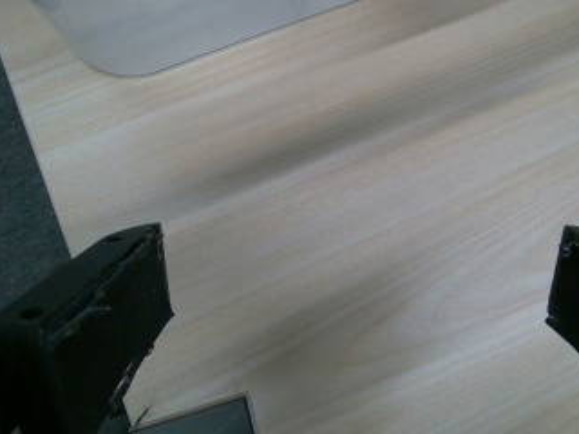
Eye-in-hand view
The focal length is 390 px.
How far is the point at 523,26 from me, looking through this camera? 6.8 in
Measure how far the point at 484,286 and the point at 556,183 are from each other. 2.2 in
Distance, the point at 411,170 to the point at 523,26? 3.6 in
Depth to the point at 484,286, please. 5.8 in
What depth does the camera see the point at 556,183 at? 6.2 in
